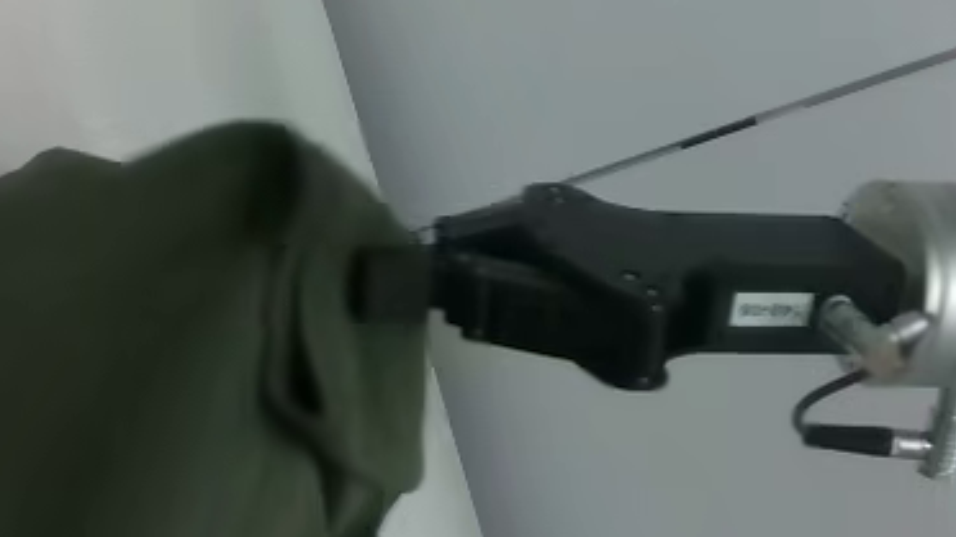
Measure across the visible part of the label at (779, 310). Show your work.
True size: about 2.4 cm
Endpoints: (731, 310), (813, 310)
Apparent size = 813 - 731 = 82 px
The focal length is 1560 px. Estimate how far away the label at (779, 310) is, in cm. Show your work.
Distance from the camera = focal length * true size / apparent size = 1560 * 2.4 / 82 = 45.7 cm
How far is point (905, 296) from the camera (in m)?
0.45
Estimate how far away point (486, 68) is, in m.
0.85
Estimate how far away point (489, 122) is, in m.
0.85
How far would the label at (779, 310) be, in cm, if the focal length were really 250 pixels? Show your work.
Distance from the camera = focal length * true size / apparent size = 250 * 2.4 / 82 = 7.3 cm
